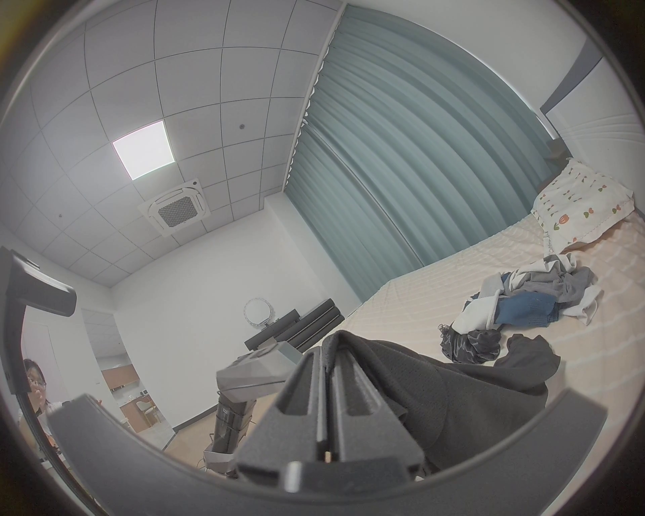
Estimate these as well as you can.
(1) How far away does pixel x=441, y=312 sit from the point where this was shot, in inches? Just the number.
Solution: 26.8
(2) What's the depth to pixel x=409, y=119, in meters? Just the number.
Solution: 1.202
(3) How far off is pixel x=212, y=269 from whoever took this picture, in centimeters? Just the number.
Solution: 296.9
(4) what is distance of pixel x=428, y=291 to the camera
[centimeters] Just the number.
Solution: 98.8
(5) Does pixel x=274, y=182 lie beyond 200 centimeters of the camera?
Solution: yes
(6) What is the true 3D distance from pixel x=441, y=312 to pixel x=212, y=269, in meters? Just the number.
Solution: 3.473
